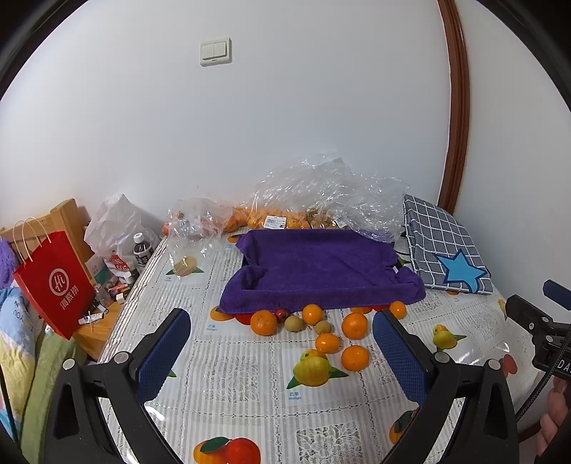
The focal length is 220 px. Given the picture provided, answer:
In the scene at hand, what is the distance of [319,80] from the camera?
486 mm

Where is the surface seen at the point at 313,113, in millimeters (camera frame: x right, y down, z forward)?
(91, -385, 544)

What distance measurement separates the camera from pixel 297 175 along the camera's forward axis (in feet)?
1.97

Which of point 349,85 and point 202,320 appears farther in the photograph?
point 349,85

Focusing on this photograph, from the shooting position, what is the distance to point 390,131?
56.9 cm

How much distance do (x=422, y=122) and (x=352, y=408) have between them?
0.81 m

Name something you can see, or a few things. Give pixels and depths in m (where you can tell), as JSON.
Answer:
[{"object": "purple towel-lined tray", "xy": [314, 271], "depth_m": 0.454}, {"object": "bottle", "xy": [142, 250], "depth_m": 0.519}, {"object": "red paper bag", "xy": [53, 285]}, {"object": "blue star", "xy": [463, 272], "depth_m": 0.401}]

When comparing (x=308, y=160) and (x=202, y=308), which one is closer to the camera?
(x=202, y=308)

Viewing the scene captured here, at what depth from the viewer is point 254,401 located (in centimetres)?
23.6

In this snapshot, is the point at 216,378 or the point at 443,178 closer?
the point at 216,378

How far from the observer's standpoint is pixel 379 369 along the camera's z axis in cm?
26.6

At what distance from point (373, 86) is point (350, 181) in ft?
1.07

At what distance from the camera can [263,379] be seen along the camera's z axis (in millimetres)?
263

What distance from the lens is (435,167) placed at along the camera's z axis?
0.63m

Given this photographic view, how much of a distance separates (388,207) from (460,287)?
0.906 feet

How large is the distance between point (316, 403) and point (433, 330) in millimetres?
250

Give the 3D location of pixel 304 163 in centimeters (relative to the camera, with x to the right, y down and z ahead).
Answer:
(6.8, -25.2, 62.2)

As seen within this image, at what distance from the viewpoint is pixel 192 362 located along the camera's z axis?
0.28 m
